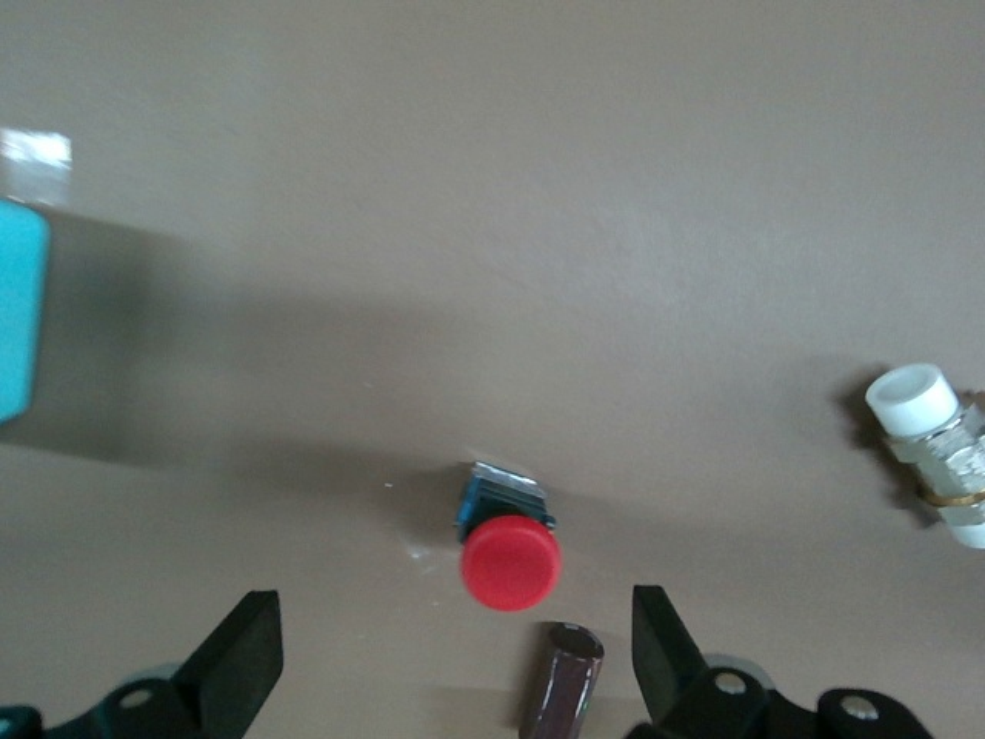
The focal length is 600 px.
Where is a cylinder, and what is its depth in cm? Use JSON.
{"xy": [560, 701], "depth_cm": 29.9}
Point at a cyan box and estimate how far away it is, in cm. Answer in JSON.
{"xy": [14, 308], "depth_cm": 24.4}
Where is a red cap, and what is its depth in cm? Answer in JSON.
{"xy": [508, 564], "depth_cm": 22.2}
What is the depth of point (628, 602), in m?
0.313
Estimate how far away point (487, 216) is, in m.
0.276
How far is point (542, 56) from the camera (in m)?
0.267
